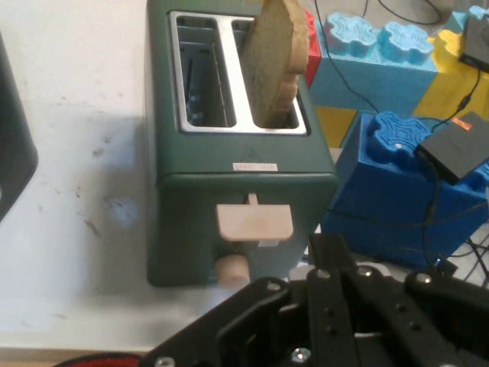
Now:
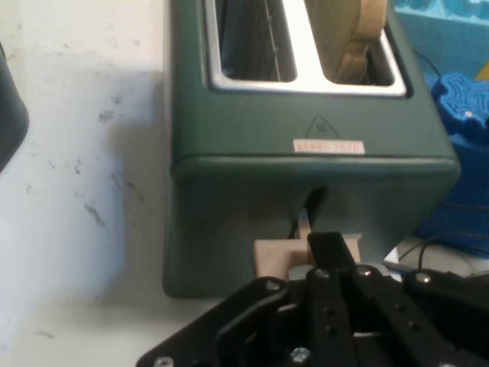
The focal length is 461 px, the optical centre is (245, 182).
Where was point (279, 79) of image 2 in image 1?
[226, 125]
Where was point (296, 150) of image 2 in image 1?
[234, 169]
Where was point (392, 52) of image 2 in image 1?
[299, 107]
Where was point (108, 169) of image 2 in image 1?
[102, 193]
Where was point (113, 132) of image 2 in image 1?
[104, 165]
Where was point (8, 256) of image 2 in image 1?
[27, 259]
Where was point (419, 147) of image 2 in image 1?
[312, 166]
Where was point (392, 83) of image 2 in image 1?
[297, 126]
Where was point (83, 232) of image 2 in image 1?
[84, 240]
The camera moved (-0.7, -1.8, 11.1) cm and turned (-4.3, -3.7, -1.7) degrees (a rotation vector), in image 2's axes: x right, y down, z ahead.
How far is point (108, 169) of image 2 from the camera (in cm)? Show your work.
Same point in image 1: (102, 193)
Lens distortion: small
With the camera's turn undone = (102, 193) rotated by (4.3, 3.7, 1.7) degrees = (134, 155)
Disparity in x = 134 - 108 = 26 px
Pixels from centre = 134 - 245 = -111 px
Depth = (focal length · move right - pixels from centre · move ahead) / disparity = (461 · (-0.7) - (-111) · 11.1) / 26 = (-322.7 - (-1232.1)) / 26 = 909.4 / 26 = 35.0 cm
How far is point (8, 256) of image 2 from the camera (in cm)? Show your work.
Same point in image 1: (27, 259)
Lens distortion: small
With the camera's turn undone = (27, 259) rotated by (4.3, 3.7, 1.7) degrees = (63, 216)
Disparity in x = 63 - 8 = 55 px
Pixels from centre = 63 - 245 = -182 px
Depth = (focal length · move right - pixels from centre · move ahead) / disparity = (461 · (-0.7) - (-182) · 11.1) / 55 = (-322.7 - (-2020.2)) / 55 = 1697.5 / 55 = 30.9 cm
